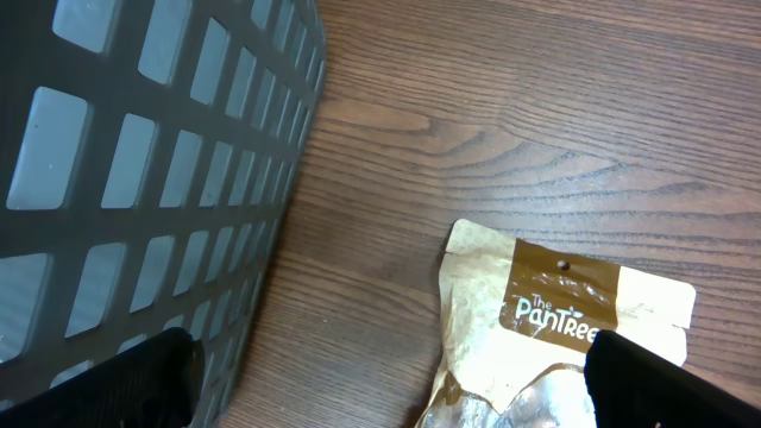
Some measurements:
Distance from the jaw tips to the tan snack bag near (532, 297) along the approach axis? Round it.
About 13cm along the axis.
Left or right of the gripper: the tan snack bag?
Right, judging by the image.
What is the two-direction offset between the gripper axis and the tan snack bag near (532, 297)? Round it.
Shift 10cm right and 8cm down.
